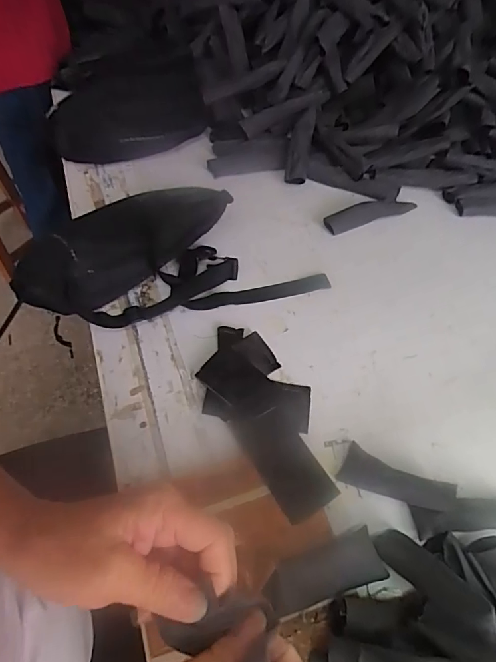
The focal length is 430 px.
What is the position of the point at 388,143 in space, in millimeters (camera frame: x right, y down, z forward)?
(233, -311, 718)

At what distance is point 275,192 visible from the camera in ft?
2.236

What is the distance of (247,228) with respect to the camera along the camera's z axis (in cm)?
64.2

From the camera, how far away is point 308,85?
777mm

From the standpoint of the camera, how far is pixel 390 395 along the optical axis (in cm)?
49.3

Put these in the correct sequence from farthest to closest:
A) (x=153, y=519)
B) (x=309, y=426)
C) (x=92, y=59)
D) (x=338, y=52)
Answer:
(x=92, y=59), (x=338, y=52), (x=309, y=426), (x=153, y=519)

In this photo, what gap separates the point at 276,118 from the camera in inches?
29.03

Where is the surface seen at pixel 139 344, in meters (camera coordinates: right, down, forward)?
(-0.132, 0.017, 0.526)

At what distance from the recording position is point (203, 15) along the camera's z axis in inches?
33.29

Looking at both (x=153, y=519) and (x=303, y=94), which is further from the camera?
(x=303, y=94)

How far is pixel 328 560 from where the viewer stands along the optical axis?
0.383m

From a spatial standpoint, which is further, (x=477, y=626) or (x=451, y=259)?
(x=451, y=259)

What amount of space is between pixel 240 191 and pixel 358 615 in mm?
578

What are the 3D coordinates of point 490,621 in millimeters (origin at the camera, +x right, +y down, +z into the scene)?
(173, 207, 309)

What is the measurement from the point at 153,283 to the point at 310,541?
0.369 m

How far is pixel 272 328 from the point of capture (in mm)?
539

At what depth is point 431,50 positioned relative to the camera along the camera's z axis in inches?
28.18

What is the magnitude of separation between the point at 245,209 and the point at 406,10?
16.73 inches

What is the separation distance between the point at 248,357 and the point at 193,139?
0.442 metres

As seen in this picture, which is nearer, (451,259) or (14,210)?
(451,259)

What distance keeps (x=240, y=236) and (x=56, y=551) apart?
1.628 ft

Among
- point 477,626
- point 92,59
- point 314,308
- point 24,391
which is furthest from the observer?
point 24,391

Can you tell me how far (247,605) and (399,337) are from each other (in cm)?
39.3
